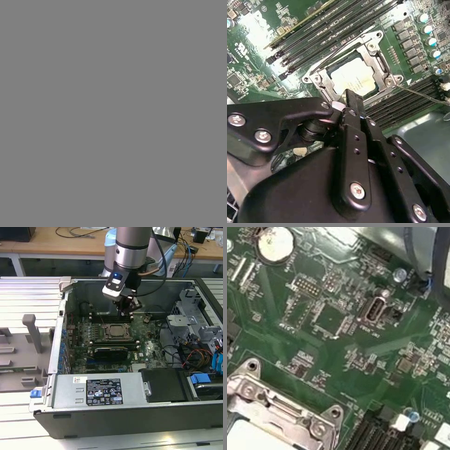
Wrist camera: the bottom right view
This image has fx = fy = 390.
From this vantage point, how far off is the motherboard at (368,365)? About 0.23 m.
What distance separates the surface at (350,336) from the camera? About 0.23 m.
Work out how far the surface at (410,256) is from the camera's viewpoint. About 0.25 m.
